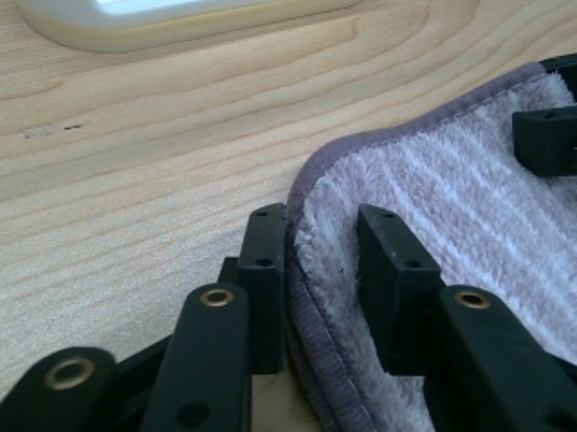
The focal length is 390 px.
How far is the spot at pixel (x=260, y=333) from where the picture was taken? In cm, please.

7.5 centimeters.

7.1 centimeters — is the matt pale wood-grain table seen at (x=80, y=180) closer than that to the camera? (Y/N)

N.

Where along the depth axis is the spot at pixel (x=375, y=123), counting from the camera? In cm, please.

15.4 centimeters.

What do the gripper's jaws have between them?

The edge of a fuzzy cloth

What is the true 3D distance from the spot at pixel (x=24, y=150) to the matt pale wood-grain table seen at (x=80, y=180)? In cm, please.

2.1 centimeters.

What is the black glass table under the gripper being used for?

The table is pale wood, not black glass

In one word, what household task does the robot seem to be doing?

Folding

